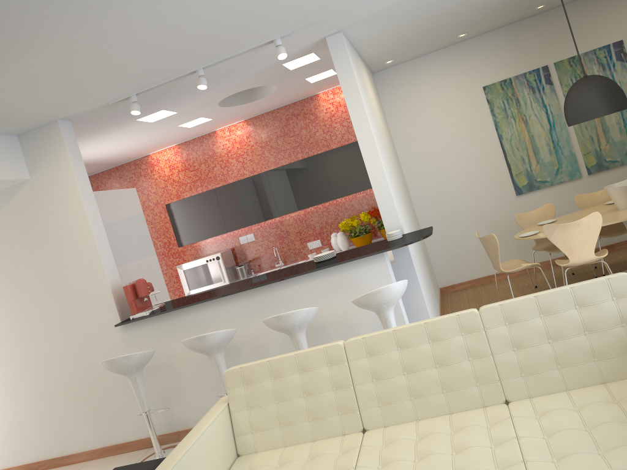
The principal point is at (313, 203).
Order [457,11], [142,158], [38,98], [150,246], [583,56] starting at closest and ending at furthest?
[38,98] → [457,11] → [150,246] → [583,56] → [142,158]

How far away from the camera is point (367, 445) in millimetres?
2847

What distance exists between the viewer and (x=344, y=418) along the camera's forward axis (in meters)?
3.06

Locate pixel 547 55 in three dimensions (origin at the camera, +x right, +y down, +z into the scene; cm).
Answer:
(300, -188, 694)

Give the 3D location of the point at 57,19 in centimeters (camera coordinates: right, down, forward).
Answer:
(-147, -106, 312)

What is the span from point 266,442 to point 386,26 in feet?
13.0

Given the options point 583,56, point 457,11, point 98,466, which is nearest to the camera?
point 98,466

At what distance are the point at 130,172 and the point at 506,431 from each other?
7.10 metres

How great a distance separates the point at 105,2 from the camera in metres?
3.11

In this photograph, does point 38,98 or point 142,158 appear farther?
point 142,158

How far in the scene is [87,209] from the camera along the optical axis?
508 centimetres

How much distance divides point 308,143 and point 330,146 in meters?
0.32

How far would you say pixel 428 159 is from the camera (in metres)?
7.37

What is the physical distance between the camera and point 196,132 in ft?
25.5

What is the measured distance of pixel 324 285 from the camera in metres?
4.60

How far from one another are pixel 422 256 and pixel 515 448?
4.00 meters

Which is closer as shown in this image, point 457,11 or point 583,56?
point 457,11

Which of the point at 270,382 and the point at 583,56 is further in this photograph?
the point at 583,56

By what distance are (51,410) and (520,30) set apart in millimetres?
6957

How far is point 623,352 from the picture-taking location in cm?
272

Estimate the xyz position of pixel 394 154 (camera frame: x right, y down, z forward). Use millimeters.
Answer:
(1008, -607, 6786)

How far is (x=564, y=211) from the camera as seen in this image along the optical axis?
23.1 ft

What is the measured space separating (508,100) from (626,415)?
5315 mm
